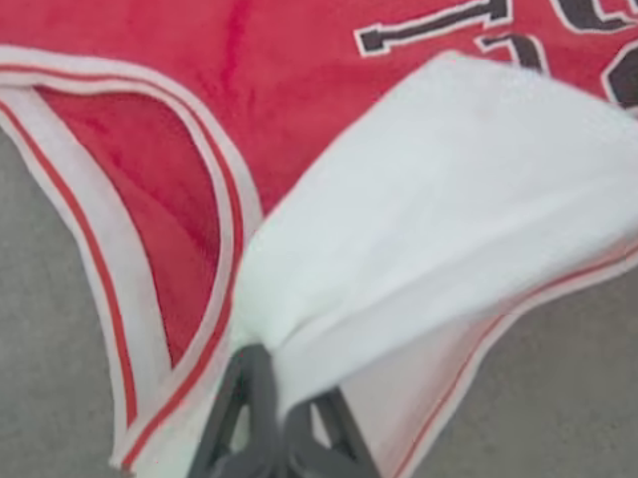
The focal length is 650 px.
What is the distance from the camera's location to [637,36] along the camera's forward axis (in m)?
0.26

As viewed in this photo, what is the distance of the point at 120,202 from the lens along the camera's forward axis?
24.1 centimetres

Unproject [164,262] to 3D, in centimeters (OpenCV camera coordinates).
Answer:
(-5.7, 0.8, 23.4)

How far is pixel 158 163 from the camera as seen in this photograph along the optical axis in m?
0.25

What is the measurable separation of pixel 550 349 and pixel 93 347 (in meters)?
0.16

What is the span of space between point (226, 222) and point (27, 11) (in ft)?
0.42

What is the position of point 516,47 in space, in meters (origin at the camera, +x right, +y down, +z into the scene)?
(0.073, -0.072, 0.250)

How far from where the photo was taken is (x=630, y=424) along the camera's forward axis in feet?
0.75

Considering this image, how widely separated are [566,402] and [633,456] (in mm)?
28

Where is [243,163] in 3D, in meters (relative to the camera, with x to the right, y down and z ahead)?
(-0.028, -0.028, 0.238)

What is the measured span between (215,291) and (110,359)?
0.143 feet

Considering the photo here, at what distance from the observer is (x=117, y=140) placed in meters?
0.25

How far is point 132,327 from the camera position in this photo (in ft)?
0.74

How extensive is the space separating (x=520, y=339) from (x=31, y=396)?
172mm

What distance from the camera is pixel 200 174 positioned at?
24.2 cm

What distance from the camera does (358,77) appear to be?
24.8cm

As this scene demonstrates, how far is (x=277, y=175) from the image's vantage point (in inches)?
9.30
